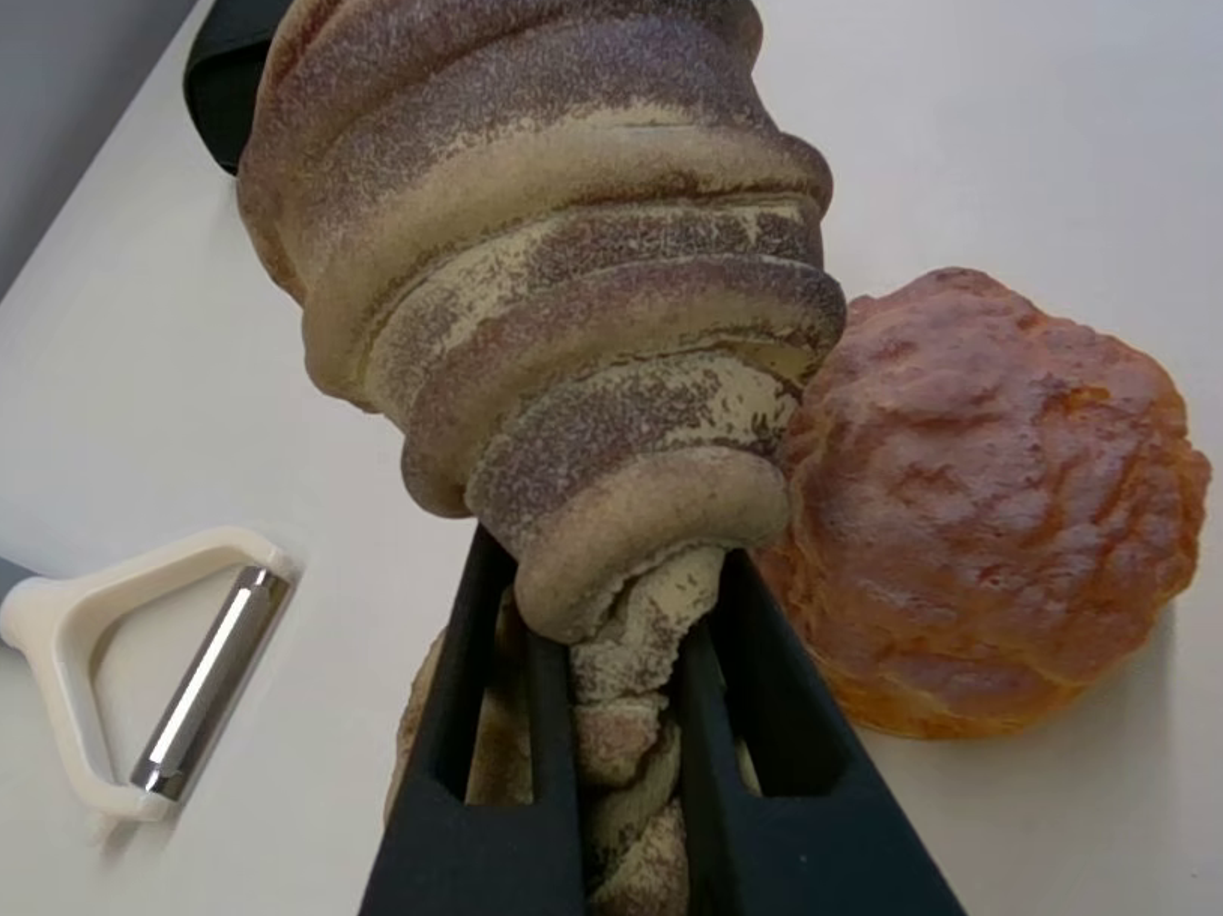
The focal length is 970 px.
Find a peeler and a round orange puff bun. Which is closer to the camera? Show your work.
Peeler: at (126, 667), depth ≈ 22.1 cm
Round orange puff bun: at (986, 499), depth ≈ 12.4 cm
Depths: 12.4 < 22.1
Closer: round orange puff bun
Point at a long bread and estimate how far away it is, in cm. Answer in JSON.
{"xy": [549, 290], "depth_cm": 8.2}
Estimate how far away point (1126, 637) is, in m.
0.13
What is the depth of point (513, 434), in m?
0.09
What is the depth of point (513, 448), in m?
0.09
